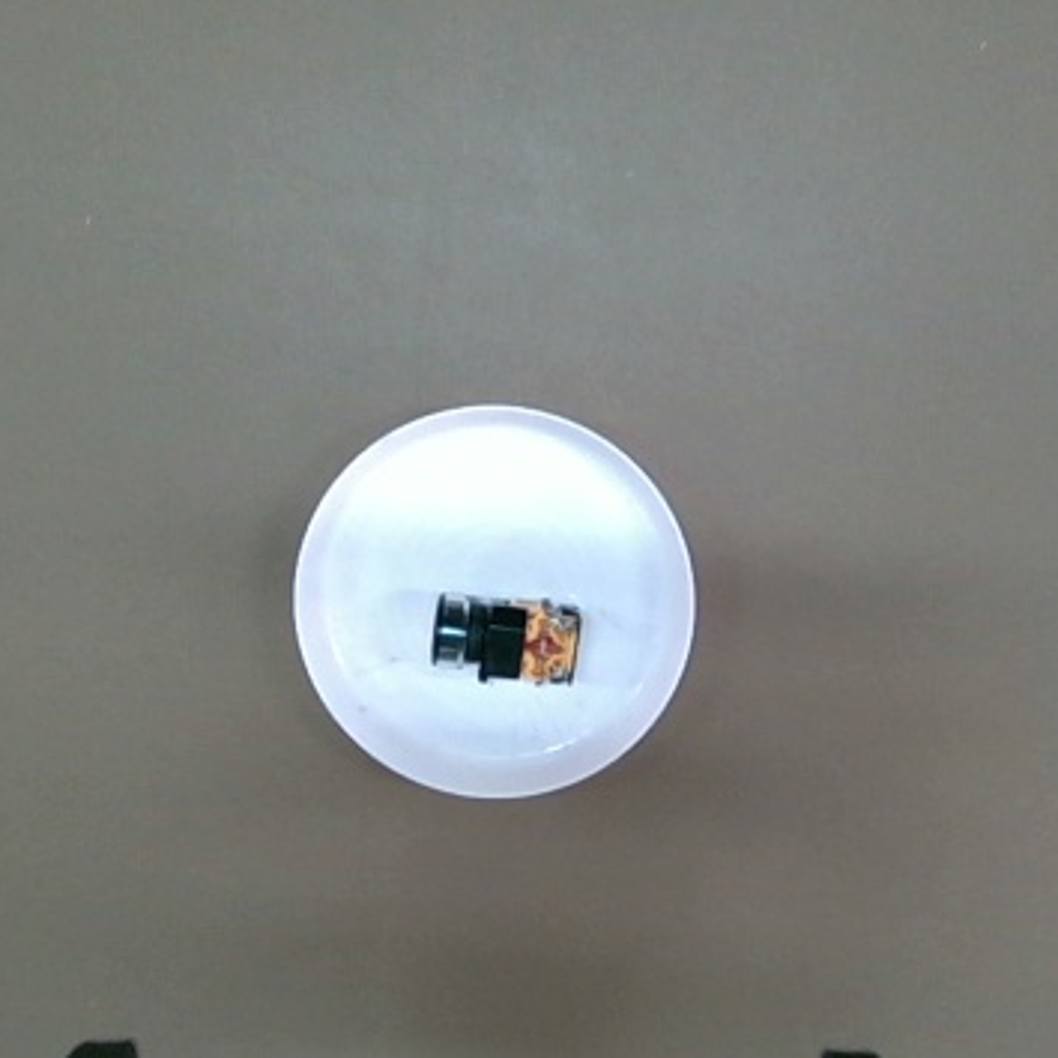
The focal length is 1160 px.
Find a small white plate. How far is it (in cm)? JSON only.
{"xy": [494, 503], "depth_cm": 54.0}
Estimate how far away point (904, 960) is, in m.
0.599
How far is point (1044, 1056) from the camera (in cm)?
61.3
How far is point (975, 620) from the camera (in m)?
0.558
